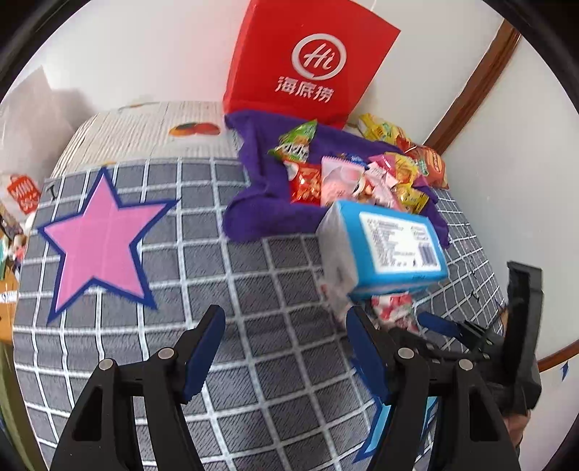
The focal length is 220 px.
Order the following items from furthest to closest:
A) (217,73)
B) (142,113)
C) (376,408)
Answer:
(217,73) → (142,113) → (376,408)

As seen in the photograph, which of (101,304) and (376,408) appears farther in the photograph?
(376,408)

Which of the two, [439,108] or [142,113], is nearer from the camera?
[142,113]

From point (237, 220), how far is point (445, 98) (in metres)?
0.756

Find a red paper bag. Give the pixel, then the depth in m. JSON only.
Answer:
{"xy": [308, 62], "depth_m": 0.239}

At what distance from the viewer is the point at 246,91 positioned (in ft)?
0.895

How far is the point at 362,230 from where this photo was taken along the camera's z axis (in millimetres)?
197

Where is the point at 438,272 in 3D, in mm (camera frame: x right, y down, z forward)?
(178, 25, 214)

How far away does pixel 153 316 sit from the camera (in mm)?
156

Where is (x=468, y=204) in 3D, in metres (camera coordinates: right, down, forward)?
(0.613, -0.160, 0.547)

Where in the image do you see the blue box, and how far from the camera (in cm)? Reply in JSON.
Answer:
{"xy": [384, 250], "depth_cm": 19.5}

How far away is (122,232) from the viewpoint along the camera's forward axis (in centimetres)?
17.9

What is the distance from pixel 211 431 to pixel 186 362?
115 millimetres

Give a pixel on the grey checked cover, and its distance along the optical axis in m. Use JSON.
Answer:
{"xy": [253, 308], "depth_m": 0.189}

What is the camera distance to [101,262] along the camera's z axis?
0.518 ft

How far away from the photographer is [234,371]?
0.157 metres

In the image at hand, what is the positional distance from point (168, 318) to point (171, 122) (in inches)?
12.23

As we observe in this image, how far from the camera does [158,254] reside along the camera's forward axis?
184 mm

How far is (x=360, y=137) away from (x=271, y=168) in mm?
210

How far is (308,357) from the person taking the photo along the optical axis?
181 millimetres

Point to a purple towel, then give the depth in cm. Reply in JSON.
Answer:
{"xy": [261, 203], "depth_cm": 20.4}
